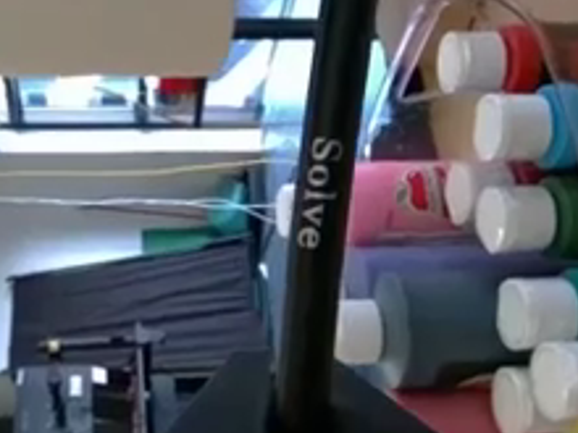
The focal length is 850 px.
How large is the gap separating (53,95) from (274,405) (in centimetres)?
510.2

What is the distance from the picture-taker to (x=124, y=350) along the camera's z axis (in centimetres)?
355.7

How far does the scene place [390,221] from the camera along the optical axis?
16.73 inches

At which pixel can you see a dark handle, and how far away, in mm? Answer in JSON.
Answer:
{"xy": [324, 153], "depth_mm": 83}

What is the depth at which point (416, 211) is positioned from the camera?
0.428 metres

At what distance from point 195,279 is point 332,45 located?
465.2 centimetres

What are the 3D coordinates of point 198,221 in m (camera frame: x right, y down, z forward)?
(-0.562, 0.033, 5.134)

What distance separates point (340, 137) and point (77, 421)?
11.723ft

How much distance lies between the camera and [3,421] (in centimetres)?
427.2

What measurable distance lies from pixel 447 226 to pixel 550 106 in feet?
0.314

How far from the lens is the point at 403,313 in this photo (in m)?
0.349

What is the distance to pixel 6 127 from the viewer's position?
501.3 centimetres

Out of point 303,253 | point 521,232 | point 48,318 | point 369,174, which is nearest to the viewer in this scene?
point 303,253

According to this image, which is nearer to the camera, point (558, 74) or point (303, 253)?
point (303, 253)

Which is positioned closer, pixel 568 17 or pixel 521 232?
pixel 521 232

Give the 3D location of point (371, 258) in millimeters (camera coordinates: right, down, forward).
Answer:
(36, 19, 392)

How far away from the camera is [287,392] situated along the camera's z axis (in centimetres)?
8.5

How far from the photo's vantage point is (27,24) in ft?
1.819
